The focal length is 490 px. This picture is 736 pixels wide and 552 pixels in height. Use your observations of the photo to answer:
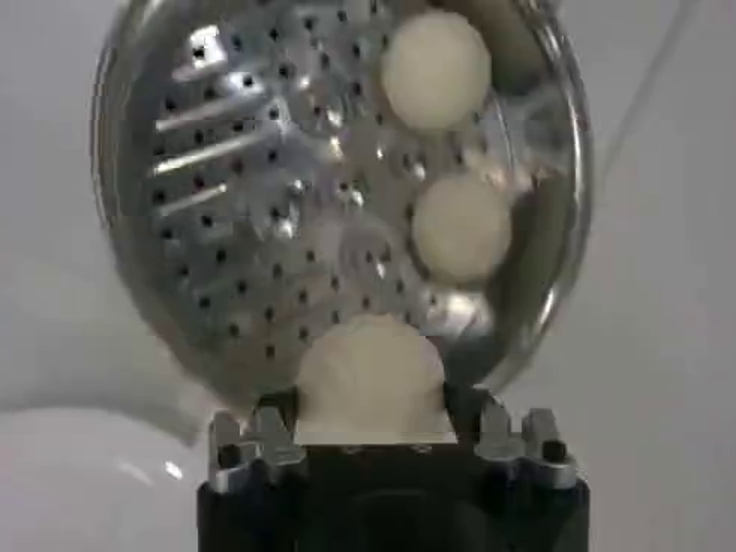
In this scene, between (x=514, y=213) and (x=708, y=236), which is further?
(x=708, y=236)

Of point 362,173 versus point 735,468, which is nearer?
point 362,173

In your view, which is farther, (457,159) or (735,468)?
(735,468)

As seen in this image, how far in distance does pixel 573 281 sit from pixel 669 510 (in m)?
0.403

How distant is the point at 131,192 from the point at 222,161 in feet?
0.192

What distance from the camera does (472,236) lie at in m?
0.320

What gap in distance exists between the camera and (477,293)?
0.341 m

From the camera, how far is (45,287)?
15.03 inches

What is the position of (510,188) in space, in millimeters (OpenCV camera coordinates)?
(100, -61, 348)

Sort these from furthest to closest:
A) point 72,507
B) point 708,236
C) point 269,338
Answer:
point 708,236 → point 72,507 → point 269,338

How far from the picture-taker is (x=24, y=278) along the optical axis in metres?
0.375

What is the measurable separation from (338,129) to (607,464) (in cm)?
45.3

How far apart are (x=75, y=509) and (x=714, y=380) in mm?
664

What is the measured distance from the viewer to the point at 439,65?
29.7cm

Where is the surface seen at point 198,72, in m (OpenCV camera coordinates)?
(-0.100, -0.119, 0.284)

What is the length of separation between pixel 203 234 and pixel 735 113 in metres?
0.620

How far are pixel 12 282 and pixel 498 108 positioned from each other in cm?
39.2

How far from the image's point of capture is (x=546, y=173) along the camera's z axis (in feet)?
1.096

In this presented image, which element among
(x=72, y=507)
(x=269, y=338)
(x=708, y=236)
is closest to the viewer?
(x=269, y=338)

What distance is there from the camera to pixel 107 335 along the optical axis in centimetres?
40.1

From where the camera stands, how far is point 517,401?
51.4 centimetres

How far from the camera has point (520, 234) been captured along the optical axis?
1.111 feet

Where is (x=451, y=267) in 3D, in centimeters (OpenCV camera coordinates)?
(5.6, -0.5, 33.4)
